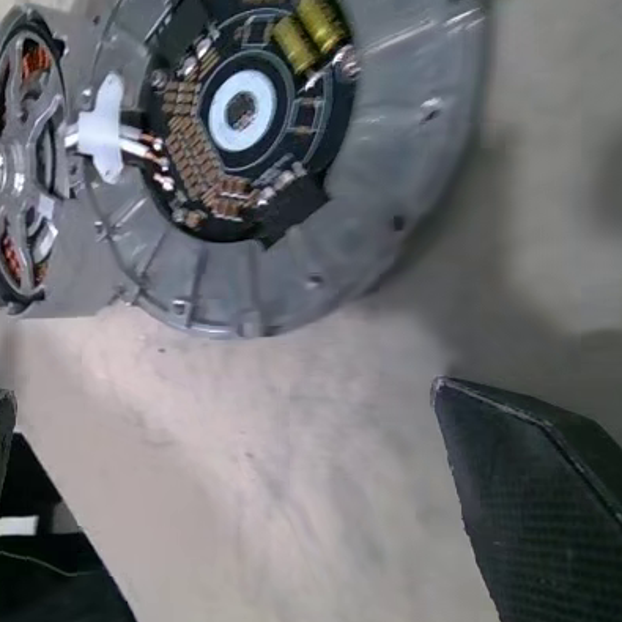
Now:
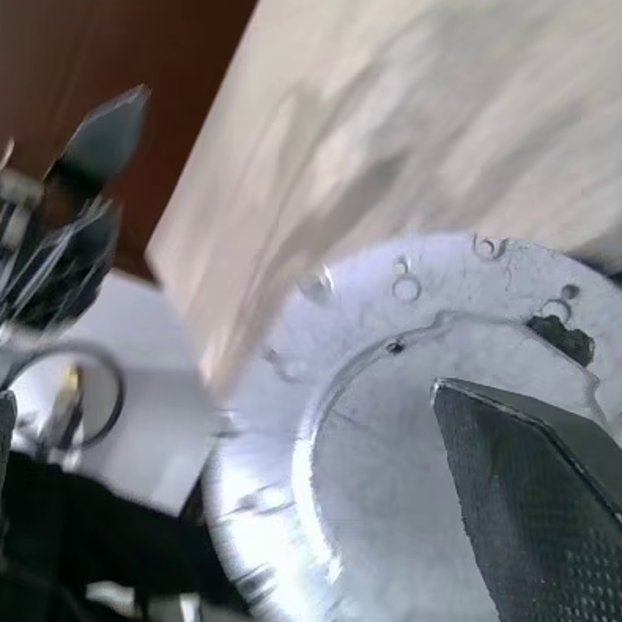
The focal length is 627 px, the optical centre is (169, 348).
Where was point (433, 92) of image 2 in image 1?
out of view
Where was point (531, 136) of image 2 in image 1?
out of view
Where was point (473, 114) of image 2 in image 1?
out of view
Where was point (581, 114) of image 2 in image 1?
out of view
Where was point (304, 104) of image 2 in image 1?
out of view
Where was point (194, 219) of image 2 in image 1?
out of view
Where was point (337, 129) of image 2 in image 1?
out of view
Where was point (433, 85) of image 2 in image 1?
out of view
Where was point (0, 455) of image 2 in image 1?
on the gripper
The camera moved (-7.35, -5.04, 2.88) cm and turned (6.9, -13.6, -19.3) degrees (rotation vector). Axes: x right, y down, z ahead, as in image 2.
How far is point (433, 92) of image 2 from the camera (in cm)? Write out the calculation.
Same point in image 1: out of view, so can't triangulate
Estimated depth ~ 28.7 cm
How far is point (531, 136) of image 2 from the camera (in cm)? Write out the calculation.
Same point in image 1: out of view, so can't triangulate
Estimated depth ~ 22.4 cm
